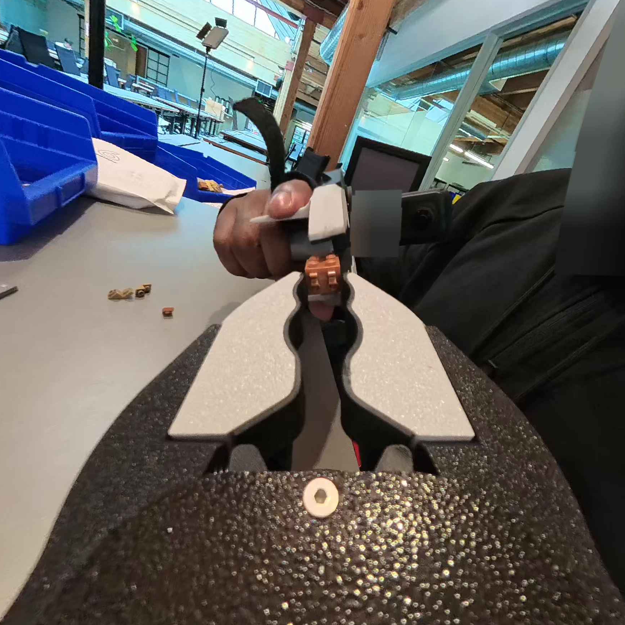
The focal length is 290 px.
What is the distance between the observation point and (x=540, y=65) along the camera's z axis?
97.78 inches

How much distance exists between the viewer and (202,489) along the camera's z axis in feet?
0.17

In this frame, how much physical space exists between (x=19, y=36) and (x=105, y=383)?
16.936 feet

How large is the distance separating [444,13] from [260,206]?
4.51 m

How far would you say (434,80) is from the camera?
380.1 centimetres

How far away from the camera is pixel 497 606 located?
0.04m

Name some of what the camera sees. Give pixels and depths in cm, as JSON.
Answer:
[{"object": "crumpled white pouch", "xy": [137, 179], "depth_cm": 45.7}, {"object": "smooth grey table", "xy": [92, 329], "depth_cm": 22.8}]

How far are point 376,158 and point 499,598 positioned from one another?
97.9 cm

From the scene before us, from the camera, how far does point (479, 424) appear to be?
0.06 metres

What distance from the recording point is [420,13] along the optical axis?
11.306 feet

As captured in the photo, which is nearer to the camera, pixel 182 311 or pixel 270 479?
pixel 270 479

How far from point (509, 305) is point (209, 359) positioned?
244 millimetres

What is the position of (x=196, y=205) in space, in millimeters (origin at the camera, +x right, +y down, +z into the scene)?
(-231, -217, 580)

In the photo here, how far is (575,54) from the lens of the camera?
155.1cm

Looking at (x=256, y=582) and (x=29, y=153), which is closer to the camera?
(x=256, y=582)

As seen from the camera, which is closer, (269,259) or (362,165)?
(269,259)

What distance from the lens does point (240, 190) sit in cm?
88.9

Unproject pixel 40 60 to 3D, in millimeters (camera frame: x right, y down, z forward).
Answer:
(-3099, -2906, 3323)
